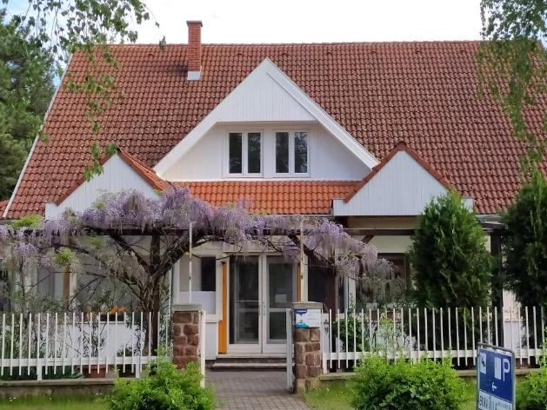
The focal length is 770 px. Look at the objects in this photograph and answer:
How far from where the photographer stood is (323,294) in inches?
660

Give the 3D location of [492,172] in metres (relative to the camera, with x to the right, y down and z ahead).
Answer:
(4.95, -0.74, 17.28)

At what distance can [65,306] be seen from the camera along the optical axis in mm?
13203

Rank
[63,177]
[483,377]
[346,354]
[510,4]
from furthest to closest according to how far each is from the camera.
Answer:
[63,177], [346,354], [510,4], [483,377]

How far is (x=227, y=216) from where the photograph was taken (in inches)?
502

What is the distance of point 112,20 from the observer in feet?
26.0

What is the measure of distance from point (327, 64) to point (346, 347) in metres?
11.0

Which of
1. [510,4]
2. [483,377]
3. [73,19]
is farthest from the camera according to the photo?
[510,4]

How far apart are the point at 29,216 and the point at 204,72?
27.1 ft

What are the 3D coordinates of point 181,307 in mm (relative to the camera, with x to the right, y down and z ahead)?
(-1381, 1533, 11631)

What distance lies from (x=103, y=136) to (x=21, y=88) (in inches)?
433

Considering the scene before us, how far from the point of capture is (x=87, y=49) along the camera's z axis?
26.5 feet

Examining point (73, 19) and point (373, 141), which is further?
point (373, 141)

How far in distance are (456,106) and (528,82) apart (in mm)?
9610

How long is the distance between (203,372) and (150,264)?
217 centimetres

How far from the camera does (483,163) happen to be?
1755cm

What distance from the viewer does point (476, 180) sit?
17.2 meters

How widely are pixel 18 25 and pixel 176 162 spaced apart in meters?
9.82

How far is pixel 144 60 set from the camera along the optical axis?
2144cm

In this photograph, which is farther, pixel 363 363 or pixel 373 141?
pixel 373 141

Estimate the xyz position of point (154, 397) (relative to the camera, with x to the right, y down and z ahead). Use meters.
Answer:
(-1.21, 1.95, 7.87)

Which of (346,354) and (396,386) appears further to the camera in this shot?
(346,354)

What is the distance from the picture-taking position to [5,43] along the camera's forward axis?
26.2ft
